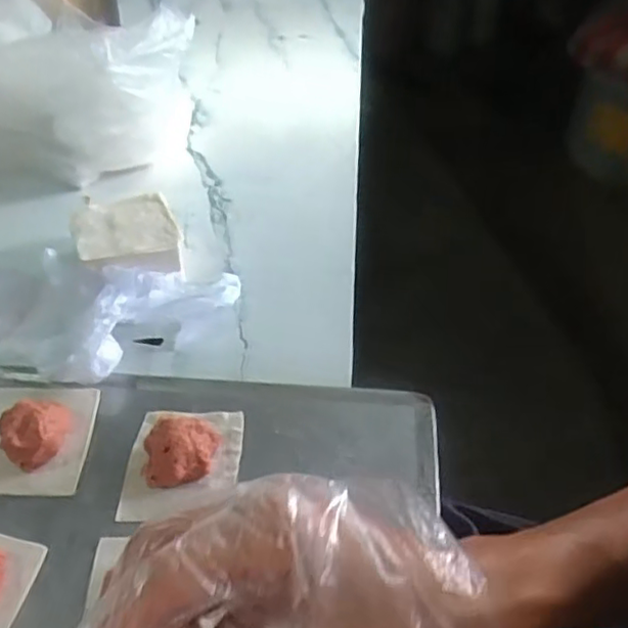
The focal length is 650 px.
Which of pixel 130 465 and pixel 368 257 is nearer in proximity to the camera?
pixel 130 465

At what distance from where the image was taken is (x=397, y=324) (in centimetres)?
160.3

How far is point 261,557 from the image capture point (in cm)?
19.6

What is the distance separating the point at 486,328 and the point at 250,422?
4.042 feet

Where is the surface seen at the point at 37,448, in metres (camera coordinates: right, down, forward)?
(-0.180, 0.087, 0.419)

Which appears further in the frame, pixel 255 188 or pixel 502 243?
pixel 502 243

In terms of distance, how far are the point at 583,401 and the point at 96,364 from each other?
52.73 inches

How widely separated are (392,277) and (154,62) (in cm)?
123.7

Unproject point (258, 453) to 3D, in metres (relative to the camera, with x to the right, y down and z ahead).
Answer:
(-0.038, 0.094, 0.439)

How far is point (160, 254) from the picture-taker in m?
0.530

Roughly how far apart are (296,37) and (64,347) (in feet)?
2.010

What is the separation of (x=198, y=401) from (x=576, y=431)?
1256 millimetres

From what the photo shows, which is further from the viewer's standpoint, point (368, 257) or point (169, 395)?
point (368, 257)

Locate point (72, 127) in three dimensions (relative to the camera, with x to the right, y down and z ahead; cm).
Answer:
(-21.8, -16.8, 58.0)

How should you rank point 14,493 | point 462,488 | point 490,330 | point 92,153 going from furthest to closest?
point 490,330 → point 462,488 → point 92,153 → point 14,493

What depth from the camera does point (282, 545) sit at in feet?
0.644

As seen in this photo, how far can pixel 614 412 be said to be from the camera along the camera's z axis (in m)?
1.528

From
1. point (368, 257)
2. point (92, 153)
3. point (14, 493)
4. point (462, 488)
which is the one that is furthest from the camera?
point (368, 257)

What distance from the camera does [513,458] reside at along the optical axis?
1479mm

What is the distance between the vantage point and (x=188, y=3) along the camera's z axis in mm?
997

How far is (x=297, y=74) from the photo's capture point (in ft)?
2.881

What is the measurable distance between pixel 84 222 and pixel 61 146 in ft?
0.348

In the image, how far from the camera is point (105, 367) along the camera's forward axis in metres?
0.460
